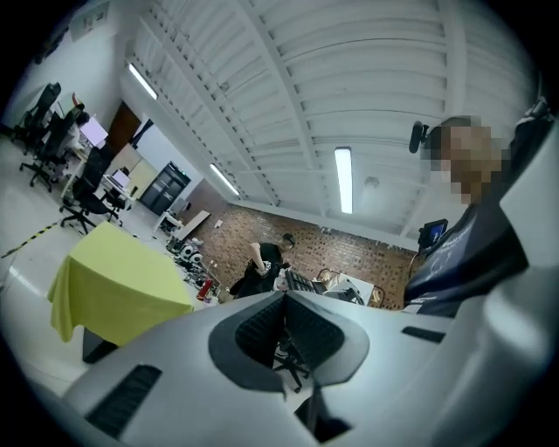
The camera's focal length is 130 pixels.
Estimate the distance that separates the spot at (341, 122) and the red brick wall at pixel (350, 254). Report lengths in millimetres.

About 2047 millimetres

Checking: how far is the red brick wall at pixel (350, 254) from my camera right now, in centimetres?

About 218.6 centimetres

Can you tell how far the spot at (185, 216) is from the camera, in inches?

About 233.4 inches

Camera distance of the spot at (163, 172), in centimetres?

About 588.0 centimetres

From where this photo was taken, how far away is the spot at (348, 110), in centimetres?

About 108.1 centimetres

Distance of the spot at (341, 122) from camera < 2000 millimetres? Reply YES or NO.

YES

